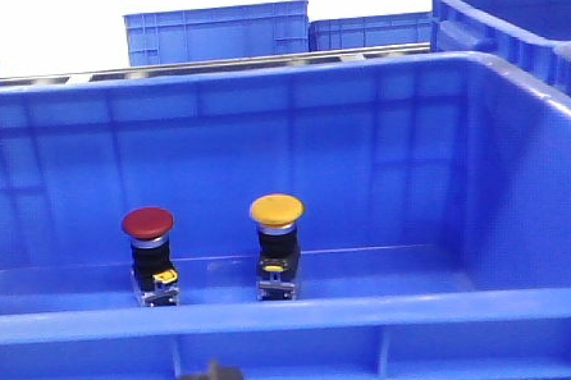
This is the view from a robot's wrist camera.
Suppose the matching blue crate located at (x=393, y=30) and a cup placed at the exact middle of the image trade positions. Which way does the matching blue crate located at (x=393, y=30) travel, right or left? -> left
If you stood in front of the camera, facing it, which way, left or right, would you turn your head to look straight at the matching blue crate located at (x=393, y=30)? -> left
